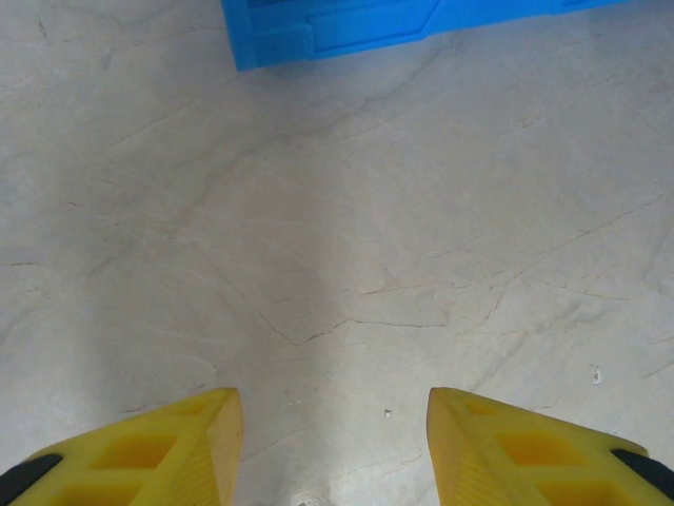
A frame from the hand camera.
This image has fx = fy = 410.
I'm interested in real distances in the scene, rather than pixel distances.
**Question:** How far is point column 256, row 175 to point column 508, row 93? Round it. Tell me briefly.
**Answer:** Somewhere around 0.17 m.

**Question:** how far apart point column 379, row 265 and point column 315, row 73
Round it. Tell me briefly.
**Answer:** Roughly 0.13 m in a straight line.

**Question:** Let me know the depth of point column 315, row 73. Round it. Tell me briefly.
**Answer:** 0.26 m from the camera.

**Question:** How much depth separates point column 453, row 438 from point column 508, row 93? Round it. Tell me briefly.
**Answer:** by 0.19 m

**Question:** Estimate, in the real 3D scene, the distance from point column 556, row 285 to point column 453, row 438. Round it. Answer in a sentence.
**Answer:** That's roughly 0.22 m.

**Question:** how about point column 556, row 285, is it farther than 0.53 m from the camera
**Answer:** no

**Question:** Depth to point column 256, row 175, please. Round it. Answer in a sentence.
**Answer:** It's about 0.25 m away.

